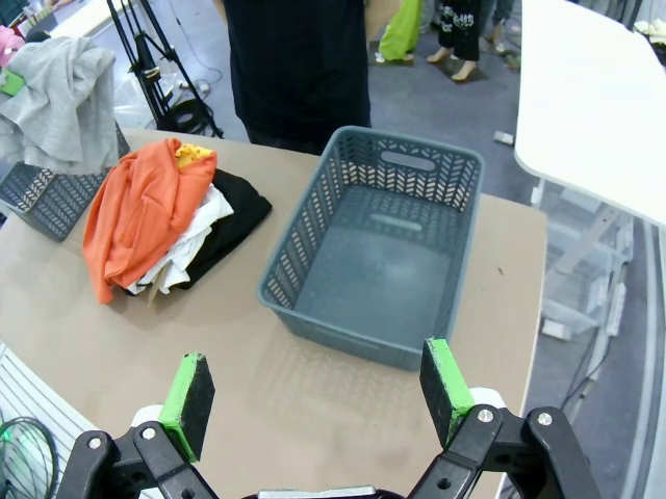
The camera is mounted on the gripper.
Q1. Tell me how far into the scene the surface at (119,391) sits, measured from the camera. In cm, please. No need to be exact. Answer in a sentence.
A1. I'd say 50 cm.

Q2. camera to the surface at (137,221) longer than camera to the surface at (91,70)?
A2. yes

Q3. Can you tell me which is farther away, the surface at (231,131) or the surface at (513,286)? Tell me briefly.
A3. Looks like the surface at (231,131).

Q4. Along the viewing direction, how far away is the surface at (362,311)? In cm, please. No need to be exact. Answer in a sentence.
A4. The camera is 54 cm from the surface at (362,311).

Q5. How far away from the viewer does the surface at (436,101) sit? In cm, please. No need to be exact. Tell me briefly.
A5. Close to 206 cm.

